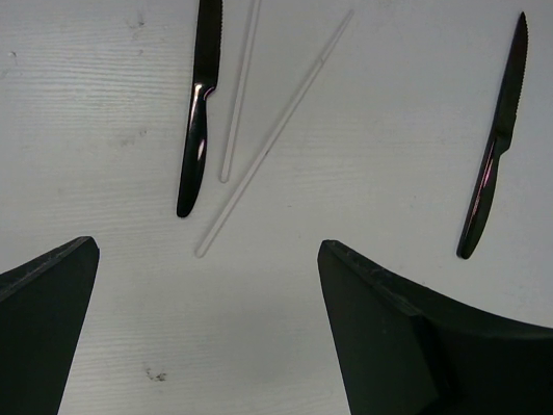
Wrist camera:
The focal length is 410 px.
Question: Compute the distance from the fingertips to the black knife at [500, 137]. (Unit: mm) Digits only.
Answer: 321

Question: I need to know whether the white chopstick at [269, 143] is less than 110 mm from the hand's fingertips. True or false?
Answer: false

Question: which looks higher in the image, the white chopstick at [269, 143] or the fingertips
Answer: the white chopstick at [269, 143]

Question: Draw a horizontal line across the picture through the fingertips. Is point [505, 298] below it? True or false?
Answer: true

